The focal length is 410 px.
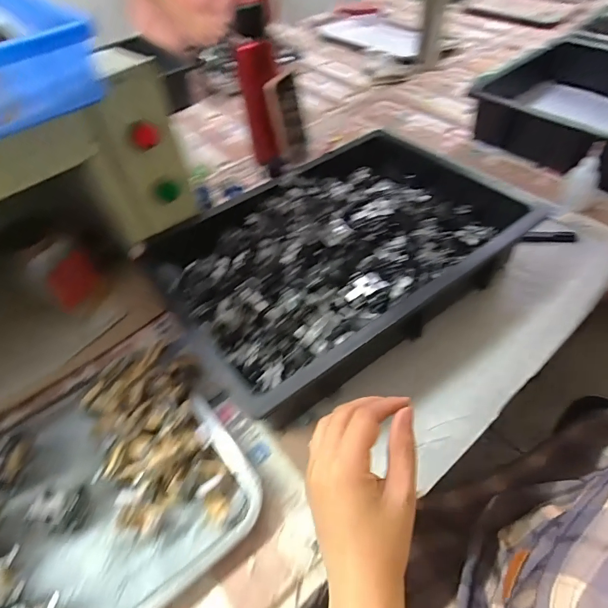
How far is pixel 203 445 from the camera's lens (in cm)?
41.6

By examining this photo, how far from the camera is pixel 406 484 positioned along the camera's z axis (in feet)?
0.81

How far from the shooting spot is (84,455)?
44.1 centimetres

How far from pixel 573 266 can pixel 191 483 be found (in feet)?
1.80

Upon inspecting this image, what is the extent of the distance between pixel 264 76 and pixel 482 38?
2.493ft

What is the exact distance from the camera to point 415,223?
550 millimetres

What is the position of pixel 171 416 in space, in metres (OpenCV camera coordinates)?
(-0.134, 0.114, 0.412)

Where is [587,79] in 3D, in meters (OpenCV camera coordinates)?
(0.562, -0.445, 0.804)

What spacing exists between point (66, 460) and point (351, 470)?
1.158 feet

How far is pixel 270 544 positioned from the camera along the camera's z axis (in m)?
0.37

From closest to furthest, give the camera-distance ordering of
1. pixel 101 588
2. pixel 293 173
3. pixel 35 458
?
pixel 101 588 → pixel 35 458 → pixel 293 173

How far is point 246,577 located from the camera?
355mm

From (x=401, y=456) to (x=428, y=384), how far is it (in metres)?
0.22

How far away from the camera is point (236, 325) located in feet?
1.55

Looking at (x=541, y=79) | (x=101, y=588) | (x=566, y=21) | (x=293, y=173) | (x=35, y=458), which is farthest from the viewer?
(x=566, y=21)

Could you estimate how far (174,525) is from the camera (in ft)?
1.26

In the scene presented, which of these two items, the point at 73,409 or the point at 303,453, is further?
the point at 73,409

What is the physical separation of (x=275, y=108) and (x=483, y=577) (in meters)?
0.76

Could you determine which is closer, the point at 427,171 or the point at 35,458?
the point at 35,458

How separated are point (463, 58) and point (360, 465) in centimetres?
113.1

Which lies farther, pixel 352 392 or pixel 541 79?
pixel 541 79

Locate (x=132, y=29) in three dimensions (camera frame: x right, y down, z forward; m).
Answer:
(-0.514, -0.822, 1.216)

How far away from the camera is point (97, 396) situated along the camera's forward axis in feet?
1.51
